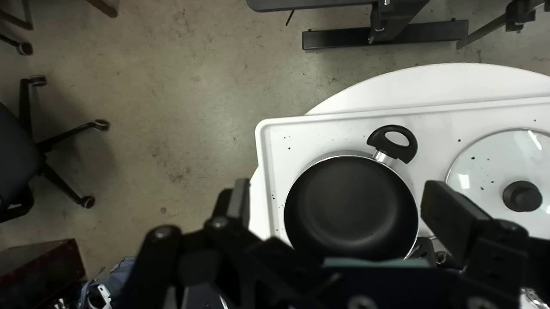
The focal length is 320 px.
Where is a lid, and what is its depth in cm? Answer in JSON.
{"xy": [485, 167], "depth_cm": 62.9}
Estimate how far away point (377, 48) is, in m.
1.388
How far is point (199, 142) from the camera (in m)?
1.696
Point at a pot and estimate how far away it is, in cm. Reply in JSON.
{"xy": [350, 193], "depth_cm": 69.9}
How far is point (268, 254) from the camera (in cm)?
9.2
